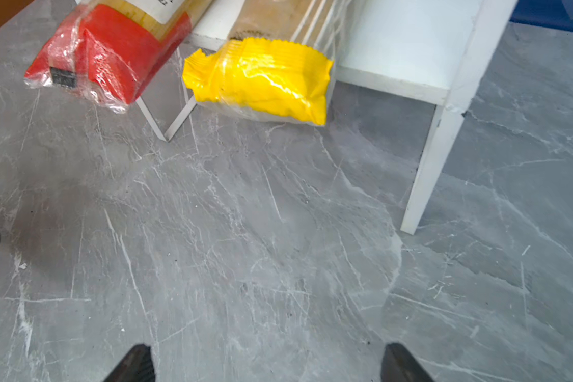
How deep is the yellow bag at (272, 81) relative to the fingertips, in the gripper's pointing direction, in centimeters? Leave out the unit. 9.8
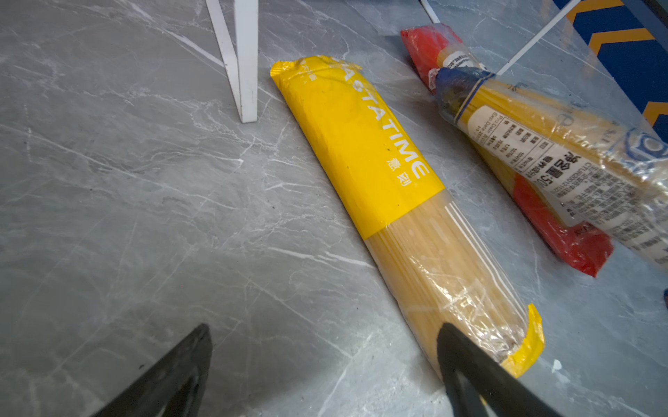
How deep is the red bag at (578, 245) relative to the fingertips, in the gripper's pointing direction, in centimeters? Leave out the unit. 11.2
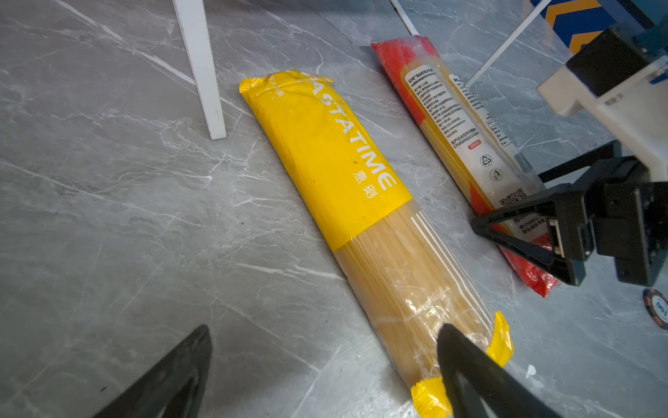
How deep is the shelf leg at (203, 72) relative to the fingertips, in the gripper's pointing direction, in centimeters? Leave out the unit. 9.5
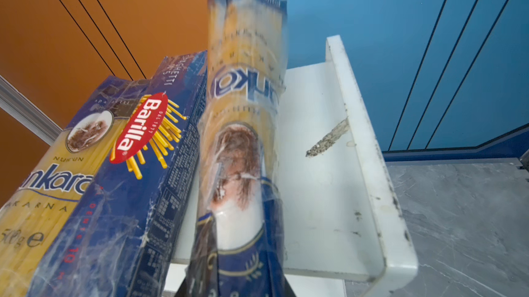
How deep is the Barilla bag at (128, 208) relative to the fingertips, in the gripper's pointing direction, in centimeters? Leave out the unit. 3.1
